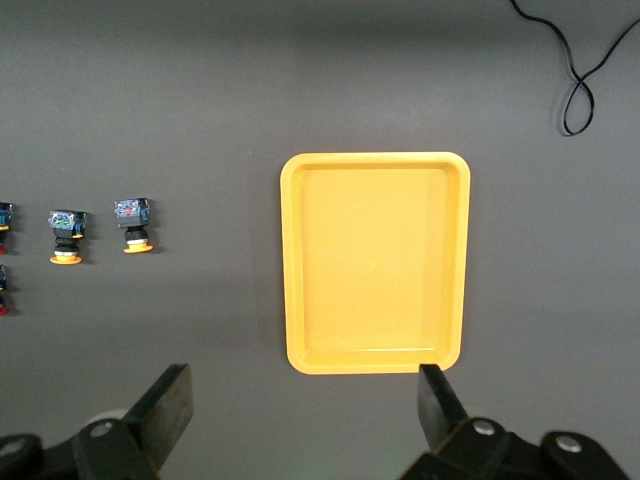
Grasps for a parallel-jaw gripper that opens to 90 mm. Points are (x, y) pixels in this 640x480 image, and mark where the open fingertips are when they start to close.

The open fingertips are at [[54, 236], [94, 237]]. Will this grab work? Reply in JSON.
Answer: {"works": true}

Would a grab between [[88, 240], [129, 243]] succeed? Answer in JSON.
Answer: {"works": false, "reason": "misses"}

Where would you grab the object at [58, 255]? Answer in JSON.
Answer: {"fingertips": [[53, 241], [94, 232]]}

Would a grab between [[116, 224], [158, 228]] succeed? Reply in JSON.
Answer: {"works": true}

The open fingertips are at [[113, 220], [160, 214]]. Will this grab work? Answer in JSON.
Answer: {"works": true}

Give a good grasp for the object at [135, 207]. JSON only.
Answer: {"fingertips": [[135, 194], [145, 253]]}

